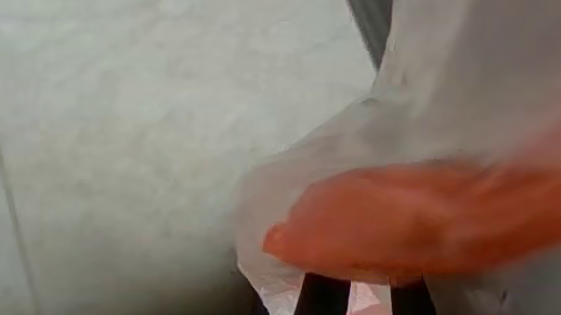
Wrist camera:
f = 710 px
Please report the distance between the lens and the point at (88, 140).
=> 17.9in
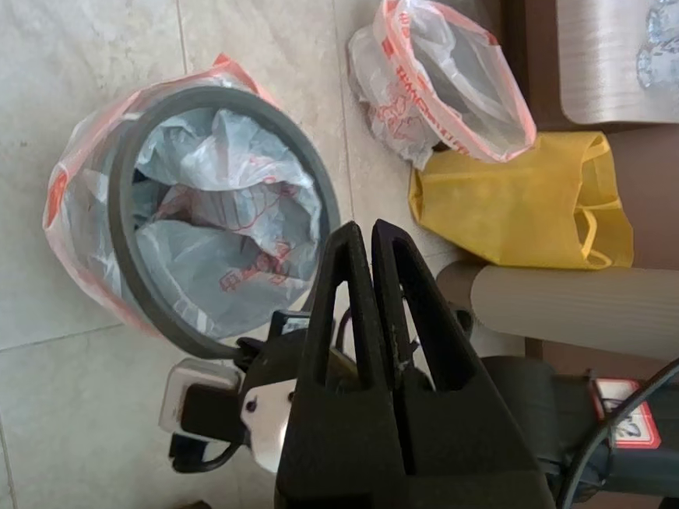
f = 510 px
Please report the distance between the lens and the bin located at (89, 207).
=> 16.6in
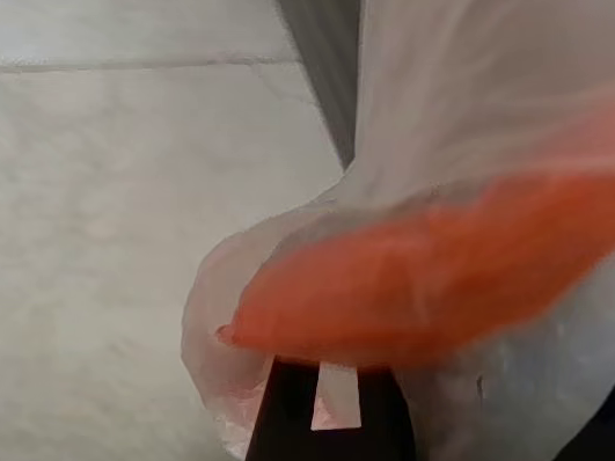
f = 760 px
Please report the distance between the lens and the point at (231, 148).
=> 14.9in
